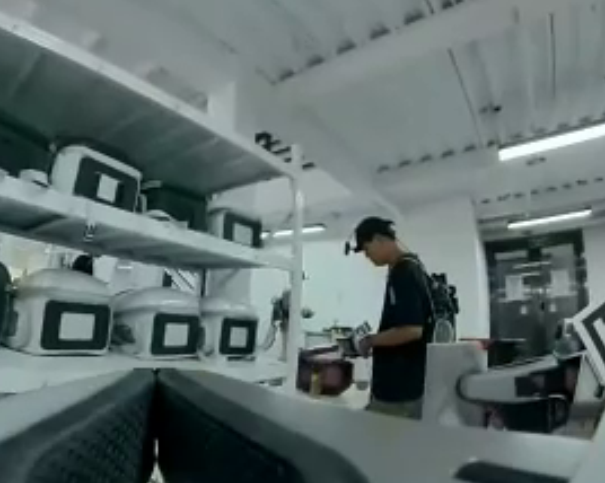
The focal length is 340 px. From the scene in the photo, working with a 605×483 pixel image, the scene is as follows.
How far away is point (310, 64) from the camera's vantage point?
2.437 metres

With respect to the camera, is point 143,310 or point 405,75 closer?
point 143,310

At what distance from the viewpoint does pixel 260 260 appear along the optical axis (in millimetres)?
1315

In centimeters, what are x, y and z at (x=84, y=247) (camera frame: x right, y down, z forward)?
(-89.5, 4.4, 122.9)

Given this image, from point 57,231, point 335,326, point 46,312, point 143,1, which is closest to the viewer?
point 46,312

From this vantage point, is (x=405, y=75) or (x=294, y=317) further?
(x=405, y=75)

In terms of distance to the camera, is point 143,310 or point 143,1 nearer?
point 143,310

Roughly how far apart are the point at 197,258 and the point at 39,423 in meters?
1.437

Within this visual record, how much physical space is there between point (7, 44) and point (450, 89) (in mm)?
3047

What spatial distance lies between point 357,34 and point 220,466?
8.397 ft

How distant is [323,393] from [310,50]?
2231mm

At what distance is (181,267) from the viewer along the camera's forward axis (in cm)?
172.6

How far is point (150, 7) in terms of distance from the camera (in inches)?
61.89

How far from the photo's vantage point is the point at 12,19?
0.518 meters

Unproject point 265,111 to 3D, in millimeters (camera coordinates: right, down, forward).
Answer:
(-235, -973, 2497)

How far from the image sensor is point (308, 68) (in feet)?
8.105

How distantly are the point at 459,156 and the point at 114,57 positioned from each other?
3.725 m

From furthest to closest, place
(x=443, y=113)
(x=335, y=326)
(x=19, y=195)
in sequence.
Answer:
(x=335, y=326) → (x=443, y=113) → (x=19, y=195)

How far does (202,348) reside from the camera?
1.245 m

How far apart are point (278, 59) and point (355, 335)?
190.5cm

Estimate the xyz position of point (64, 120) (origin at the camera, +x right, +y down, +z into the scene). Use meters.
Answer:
(-0.863, -0.461, 1.002)

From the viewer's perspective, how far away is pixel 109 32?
55.37 inches

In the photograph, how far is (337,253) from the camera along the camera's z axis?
18.313 feet
